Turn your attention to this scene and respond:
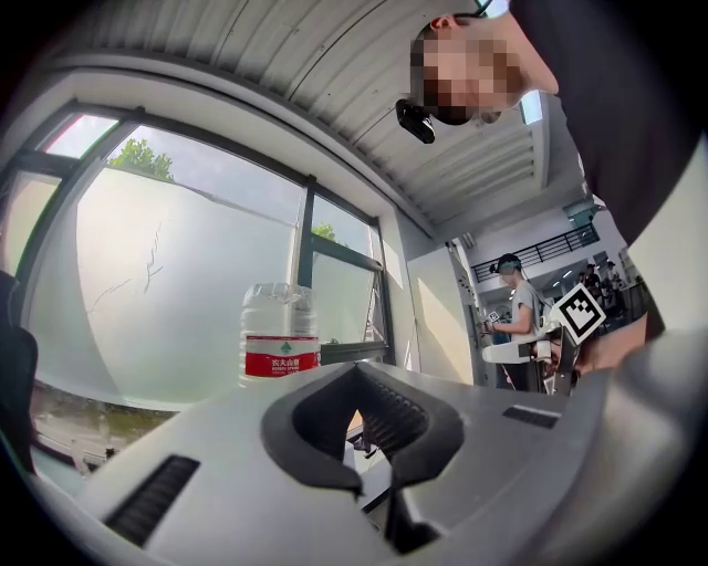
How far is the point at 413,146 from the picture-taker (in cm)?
142.3

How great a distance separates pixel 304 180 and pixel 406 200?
1.267 m

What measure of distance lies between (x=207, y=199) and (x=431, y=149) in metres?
2.081

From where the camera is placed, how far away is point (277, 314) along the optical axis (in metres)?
0.396

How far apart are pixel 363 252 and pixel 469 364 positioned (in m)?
1.399

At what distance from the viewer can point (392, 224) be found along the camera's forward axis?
181.1 cm

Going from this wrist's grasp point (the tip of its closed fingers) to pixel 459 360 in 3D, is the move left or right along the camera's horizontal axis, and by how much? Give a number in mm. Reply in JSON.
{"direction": "right", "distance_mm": 774}

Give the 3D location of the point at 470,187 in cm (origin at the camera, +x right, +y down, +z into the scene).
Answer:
(162.5, -134.2, 189.8)

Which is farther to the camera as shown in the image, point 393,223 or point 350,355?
point 393,223

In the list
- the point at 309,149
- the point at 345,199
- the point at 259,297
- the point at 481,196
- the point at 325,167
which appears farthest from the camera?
the point at 481,196

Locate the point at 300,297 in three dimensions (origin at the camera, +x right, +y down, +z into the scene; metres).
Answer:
(-0.150, 0.043, 0.443)

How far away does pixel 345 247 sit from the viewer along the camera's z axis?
145.9cm

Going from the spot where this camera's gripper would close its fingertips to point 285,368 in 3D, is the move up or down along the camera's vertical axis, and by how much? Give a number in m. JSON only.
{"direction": "down", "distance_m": 0.154}

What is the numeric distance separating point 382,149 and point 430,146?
0.532 meters

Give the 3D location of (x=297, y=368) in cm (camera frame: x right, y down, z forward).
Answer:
(-14.3, 21.3, 37.2)

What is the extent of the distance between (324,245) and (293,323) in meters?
0.955

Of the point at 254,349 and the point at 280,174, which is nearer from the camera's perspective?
the point at 254,349

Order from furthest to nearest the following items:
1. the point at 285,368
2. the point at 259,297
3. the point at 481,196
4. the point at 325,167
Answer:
1. the point at 481,196
2. the point at 325,167
3. the point at 259,297
4. the point at 285,368

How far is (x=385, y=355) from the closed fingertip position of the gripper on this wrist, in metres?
1.516

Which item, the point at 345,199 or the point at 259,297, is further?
the point at 345,199

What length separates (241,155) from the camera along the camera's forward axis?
0.944 meters

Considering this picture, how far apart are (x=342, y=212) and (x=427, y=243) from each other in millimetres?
1490

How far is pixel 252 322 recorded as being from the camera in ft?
1.258

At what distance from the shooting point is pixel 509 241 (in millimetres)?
4361

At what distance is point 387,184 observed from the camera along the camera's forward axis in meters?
1.640

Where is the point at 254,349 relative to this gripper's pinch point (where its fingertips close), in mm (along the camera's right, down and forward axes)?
(-254, 113, 248)

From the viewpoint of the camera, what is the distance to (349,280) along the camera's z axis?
1422 millimetres
